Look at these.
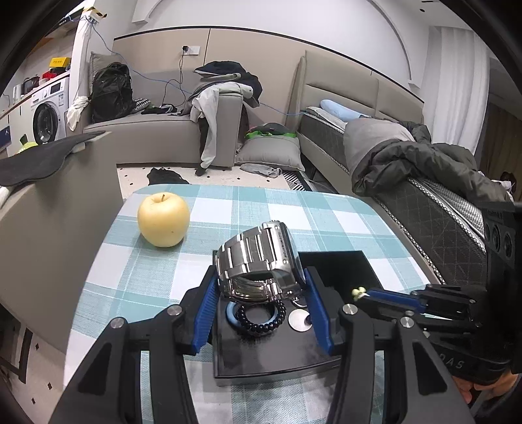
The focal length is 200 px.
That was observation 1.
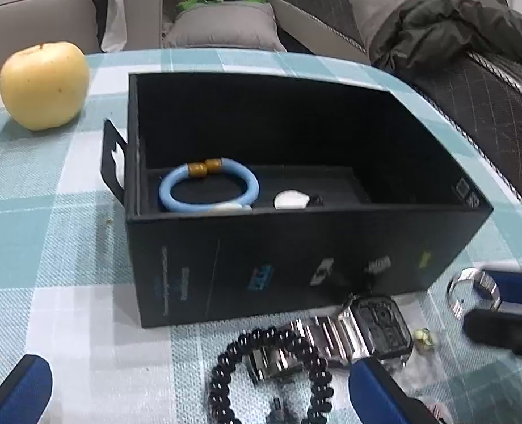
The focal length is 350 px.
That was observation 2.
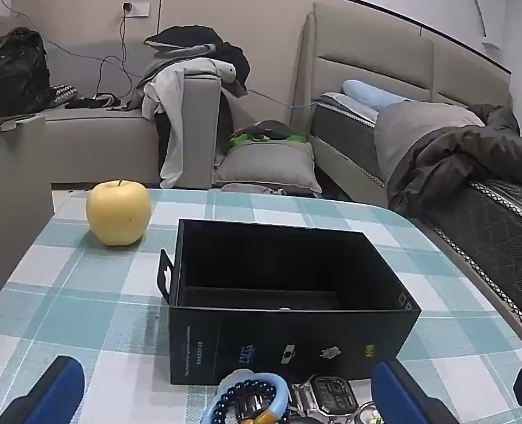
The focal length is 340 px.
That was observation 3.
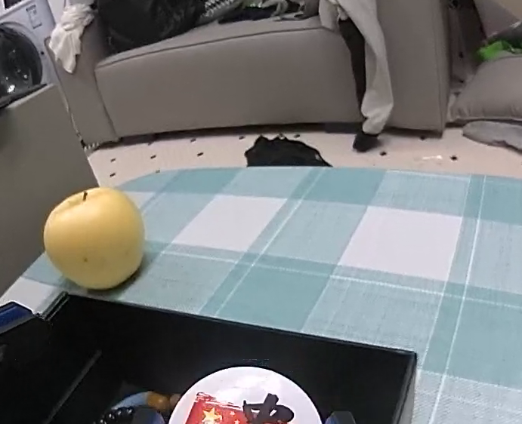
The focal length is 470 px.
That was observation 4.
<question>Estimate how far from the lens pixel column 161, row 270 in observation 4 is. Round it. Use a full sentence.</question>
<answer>Looking through the camera, pixel column 161, row 270 in observation 4 is about 34 cm away.</answer>
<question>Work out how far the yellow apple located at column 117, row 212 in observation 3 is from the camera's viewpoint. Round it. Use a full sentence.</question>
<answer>The z-distance from the camera to the yellow apple located at column 117, row 212 in observation 3 is 33 cm.</answer>
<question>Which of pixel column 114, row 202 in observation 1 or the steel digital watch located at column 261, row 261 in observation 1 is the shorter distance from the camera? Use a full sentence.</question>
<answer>Measured from the camera, the closer of pixel column 114, row 202 in observation 1 and the steel digital watch located at column 261, row 261 in observation 1 is the steel digital watch located at column 261, row 261 in observation 1.</answer>
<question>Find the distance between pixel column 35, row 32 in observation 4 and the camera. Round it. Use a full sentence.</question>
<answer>Seen from the camera, pixel column 35, row 32 in observation 4 lies at a depth of 177 cm.</answer>
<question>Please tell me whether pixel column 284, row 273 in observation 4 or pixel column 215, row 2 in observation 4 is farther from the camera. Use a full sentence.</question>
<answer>Comparing how far pixel column 284, row 273 in observation 4 and pixel column 215, row 2 in observation 4 are from the camera, the farther is pixel column 215, row 2 in observation 4.</answer>
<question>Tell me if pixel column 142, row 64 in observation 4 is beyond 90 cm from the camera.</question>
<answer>yes</answer>
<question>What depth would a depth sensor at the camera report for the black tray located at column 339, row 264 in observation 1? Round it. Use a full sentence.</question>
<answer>Relative to the camera, the black tray located at column 339, row 264 in observation 1 sits at a depth of 22 cm.</answer>
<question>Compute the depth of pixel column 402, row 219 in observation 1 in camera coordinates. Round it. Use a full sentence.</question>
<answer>From the lens, pixel column 402, row 219 in observation 1 is about 63 cm away.</answer>
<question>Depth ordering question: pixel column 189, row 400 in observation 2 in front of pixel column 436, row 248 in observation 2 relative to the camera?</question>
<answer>yes</answer>
